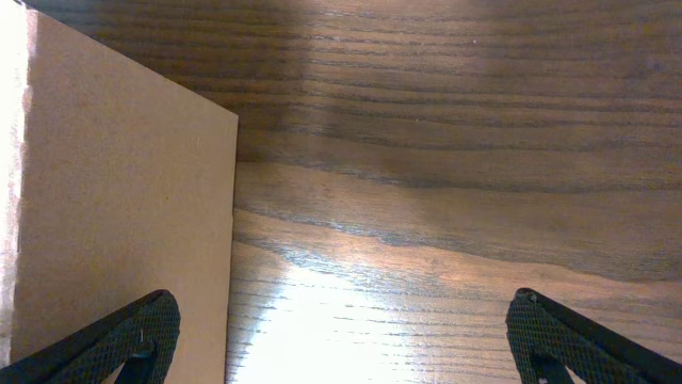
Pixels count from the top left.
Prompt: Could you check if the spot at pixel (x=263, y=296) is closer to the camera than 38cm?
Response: yes

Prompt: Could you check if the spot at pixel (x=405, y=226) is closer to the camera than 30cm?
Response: yes

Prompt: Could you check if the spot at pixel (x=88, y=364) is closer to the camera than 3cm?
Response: no

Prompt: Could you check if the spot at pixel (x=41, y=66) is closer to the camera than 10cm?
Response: yes

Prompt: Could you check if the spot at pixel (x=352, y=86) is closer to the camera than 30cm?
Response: yes

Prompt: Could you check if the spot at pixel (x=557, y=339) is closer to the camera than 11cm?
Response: yes

